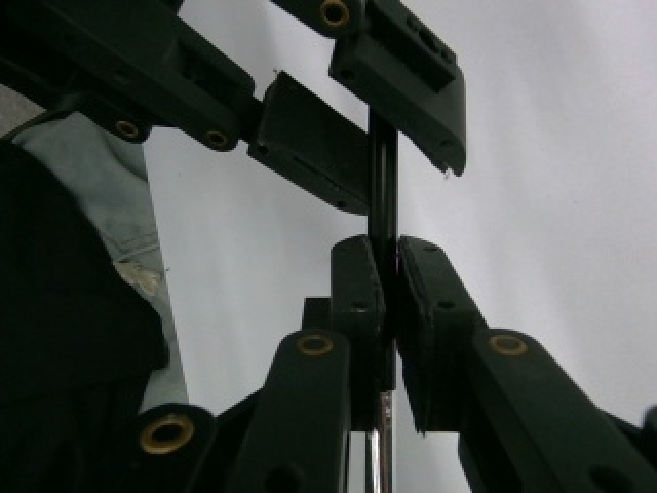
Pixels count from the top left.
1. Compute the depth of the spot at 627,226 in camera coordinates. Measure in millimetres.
That's 159 millimetres.
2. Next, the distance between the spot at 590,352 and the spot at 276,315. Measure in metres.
0.119 metres or so.
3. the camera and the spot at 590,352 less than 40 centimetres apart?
Yes
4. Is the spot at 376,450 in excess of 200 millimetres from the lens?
No
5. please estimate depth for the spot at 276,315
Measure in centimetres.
It's about 18.4 centimetres away.
